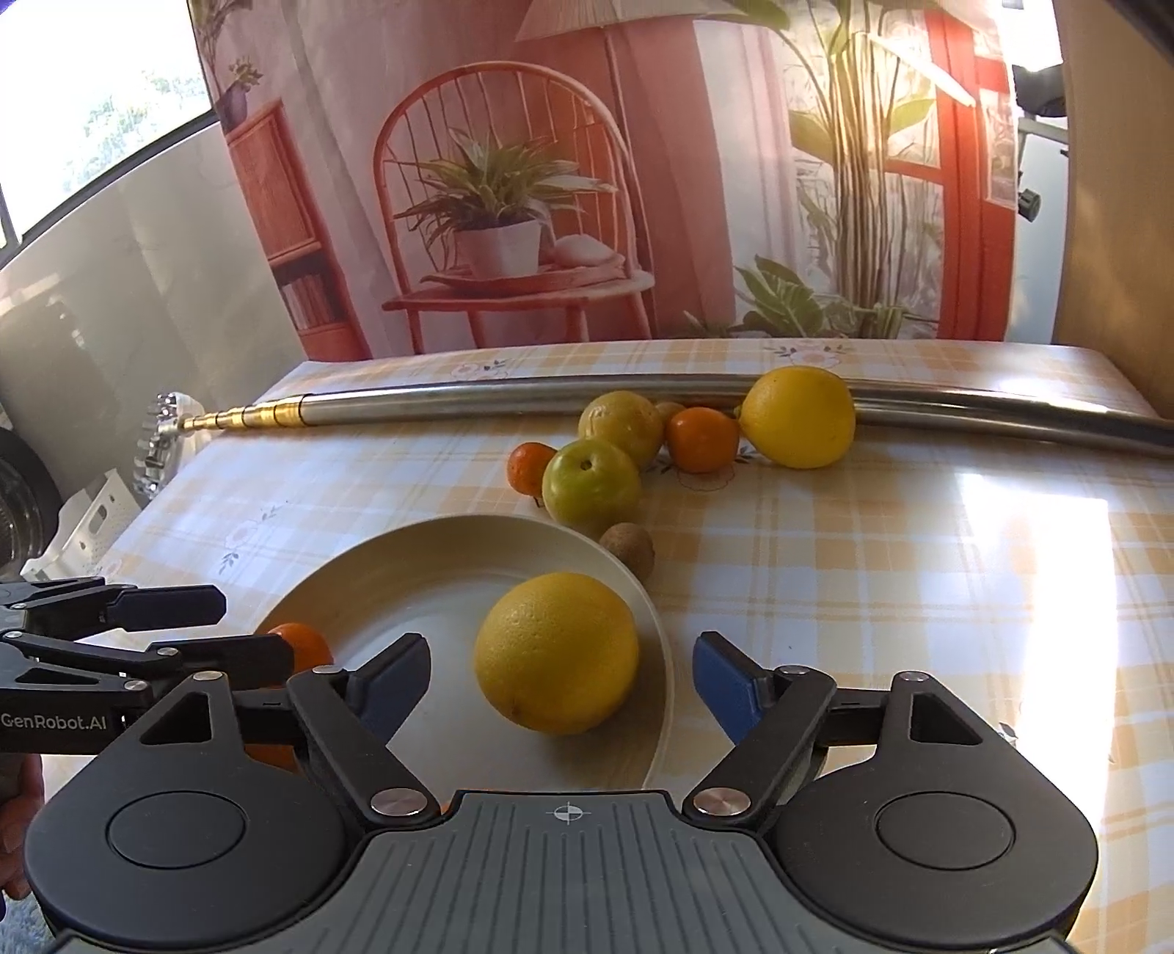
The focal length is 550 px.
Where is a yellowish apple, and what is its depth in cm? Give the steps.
Pixel: (622, 426)
Endpoints: (587, 405), (662, 443)
Apparent span = sqrt((662 - 587)**2 + (443 - 405)**2) = 84 px
Actual span ~ 4.5 cm
Depth = focal length * actual span / apparent span = 550 * 4.5 / 84 = 29.5 cm
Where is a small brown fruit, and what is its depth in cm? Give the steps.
Pixel: (629, 547)
Endpoints: (611, 526), (654, 565)
Apparent span = sqrt((654 - 611)**2 + (565 - 526)**2) = 58 px
Actual span ~ 2.6 cm
Depth = focal length * actual span / apparent span = 550 * 2.6 / 58 = 24.7 cm
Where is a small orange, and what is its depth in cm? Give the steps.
Pixel: (530, 467)
Endpoints: (519, 493), (536, 441)
Apparent span = sqrt((536 - 519)**2 + (493 - 441)**2) = 55 px
Actual span ~ 2.9 cm
Depth = focal length * actual span / apparent span = 550 * 2.9 / 55 = 29.0 cm
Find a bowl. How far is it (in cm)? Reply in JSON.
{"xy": [665, 661], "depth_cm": 18.1}
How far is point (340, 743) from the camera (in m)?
0.067
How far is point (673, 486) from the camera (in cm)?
29.4
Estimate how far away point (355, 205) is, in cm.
74.9
